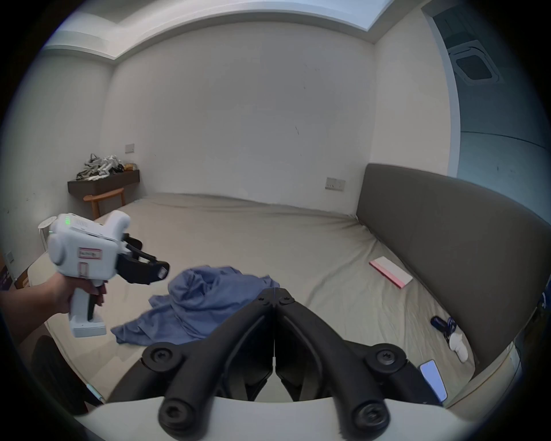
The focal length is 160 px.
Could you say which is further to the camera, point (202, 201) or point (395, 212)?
point (202, 201)

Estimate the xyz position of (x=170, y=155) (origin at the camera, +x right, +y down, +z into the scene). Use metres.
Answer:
(-1.007, -0.624, 1.276)

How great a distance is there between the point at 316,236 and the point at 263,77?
1.342 metres

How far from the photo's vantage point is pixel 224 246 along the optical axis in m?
0.712

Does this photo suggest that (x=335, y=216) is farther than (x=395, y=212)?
Yes

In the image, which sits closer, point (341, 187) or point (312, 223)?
point (312, 223)

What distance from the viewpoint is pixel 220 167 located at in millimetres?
1318

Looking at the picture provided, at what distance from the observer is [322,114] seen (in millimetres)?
1131

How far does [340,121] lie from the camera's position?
1.142 meters

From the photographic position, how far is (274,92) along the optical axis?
1.072 m

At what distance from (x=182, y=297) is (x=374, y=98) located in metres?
1.866

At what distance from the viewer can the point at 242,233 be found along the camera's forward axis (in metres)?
0.842

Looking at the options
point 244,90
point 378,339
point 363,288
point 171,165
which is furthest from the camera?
point 171,165

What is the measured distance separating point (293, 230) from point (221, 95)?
1275 millimetres

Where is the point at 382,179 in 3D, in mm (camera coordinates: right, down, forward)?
(765, -298, 975)

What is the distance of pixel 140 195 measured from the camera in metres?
1.425

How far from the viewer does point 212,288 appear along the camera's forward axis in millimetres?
378

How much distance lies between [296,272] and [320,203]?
93.0cm

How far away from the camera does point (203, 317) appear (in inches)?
13.15

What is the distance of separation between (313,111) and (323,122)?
124 millimetres

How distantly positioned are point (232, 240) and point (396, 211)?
96.1 cm

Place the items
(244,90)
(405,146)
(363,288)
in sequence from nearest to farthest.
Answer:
1. (363,288)
2. (405,146)
3. (244,90)

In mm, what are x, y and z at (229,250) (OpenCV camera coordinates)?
(-204, 129, 692)
